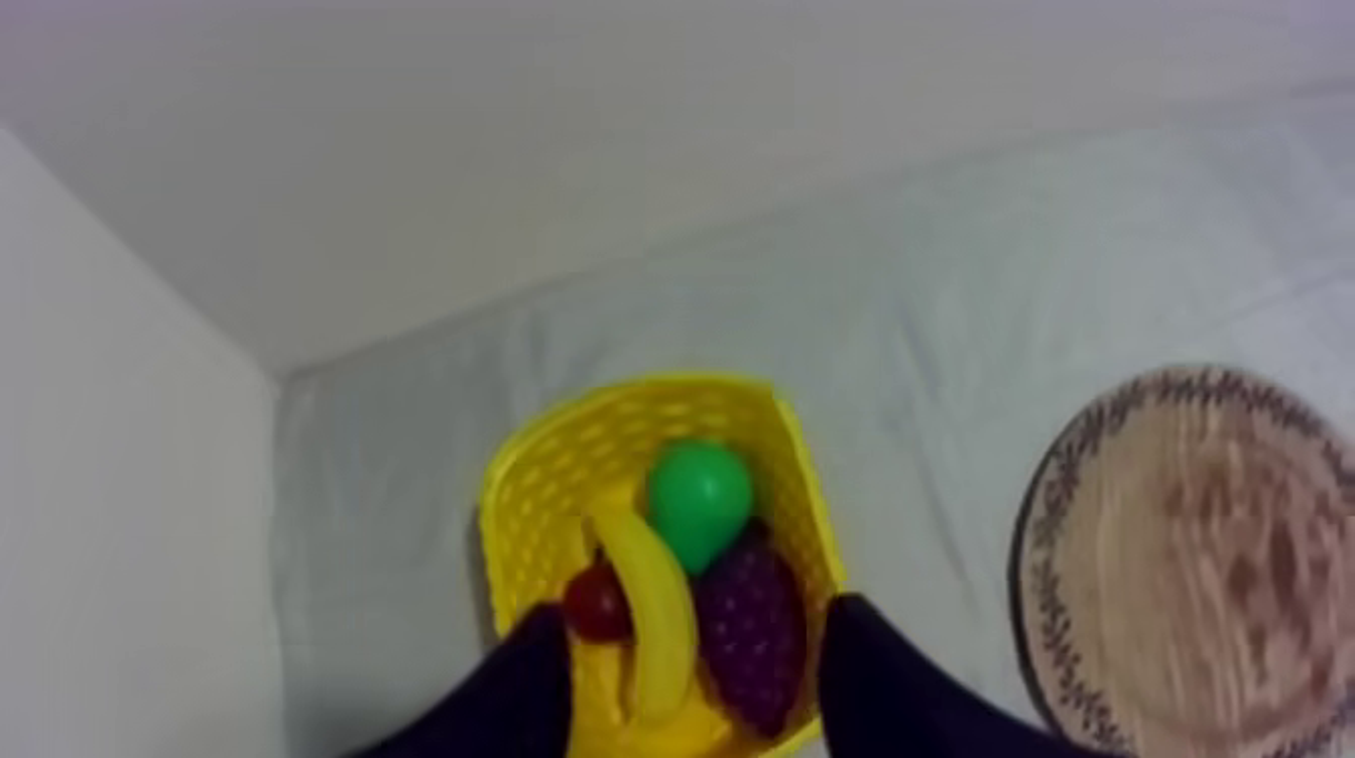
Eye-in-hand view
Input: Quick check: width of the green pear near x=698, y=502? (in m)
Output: Around 0.070 m across.
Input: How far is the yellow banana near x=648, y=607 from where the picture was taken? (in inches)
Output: Its depth is about 18.0 in.
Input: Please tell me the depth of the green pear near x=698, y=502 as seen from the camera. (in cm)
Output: It's about 47.1 cm away.
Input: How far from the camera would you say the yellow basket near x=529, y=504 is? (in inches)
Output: The yellow basket near x=529, y=504 sits about 18.2 in away.
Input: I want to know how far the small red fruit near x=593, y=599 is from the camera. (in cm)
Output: It's about 47.3 cm away.
